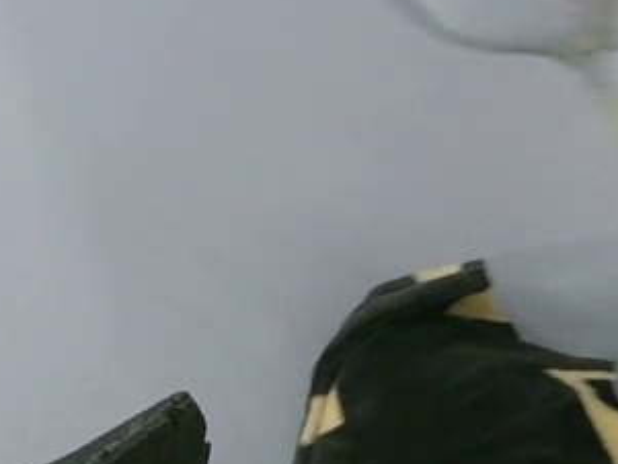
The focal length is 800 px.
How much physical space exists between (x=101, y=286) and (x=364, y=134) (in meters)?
0.23

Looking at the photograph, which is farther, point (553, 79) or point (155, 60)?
point (553, 79)

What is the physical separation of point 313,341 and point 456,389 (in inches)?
6.45

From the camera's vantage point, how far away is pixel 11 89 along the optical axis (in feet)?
1.92

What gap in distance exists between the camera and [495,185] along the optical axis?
666mm

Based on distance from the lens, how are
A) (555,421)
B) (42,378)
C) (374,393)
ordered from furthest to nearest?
1. (42,378)
2. (374,393)
3. (555,421)

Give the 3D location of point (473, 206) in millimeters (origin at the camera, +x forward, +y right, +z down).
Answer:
(657, 136, -21)

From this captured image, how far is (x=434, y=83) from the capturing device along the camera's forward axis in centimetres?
66.7

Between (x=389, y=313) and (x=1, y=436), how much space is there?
0.27 meters

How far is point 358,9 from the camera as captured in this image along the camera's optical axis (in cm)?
66.2

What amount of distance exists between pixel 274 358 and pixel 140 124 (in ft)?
0.63

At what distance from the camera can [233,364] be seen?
0.59 m

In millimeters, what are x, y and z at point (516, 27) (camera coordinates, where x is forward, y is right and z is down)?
(170, 44, -43)

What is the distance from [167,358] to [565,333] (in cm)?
32.6

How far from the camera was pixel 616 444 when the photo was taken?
39.2 centimetres

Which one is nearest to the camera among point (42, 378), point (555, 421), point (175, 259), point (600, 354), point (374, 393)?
point (555, 421)

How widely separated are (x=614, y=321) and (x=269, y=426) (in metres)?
0.31

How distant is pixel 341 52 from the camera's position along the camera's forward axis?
2.140 feet

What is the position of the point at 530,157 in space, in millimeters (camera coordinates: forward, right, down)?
(678, 190, -65)

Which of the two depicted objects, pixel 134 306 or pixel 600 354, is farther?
pixel 600 354

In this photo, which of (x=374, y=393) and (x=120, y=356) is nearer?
(x=374, y=393)

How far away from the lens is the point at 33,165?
58.0 centimetres

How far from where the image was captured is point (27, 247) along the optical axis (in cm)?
56.9
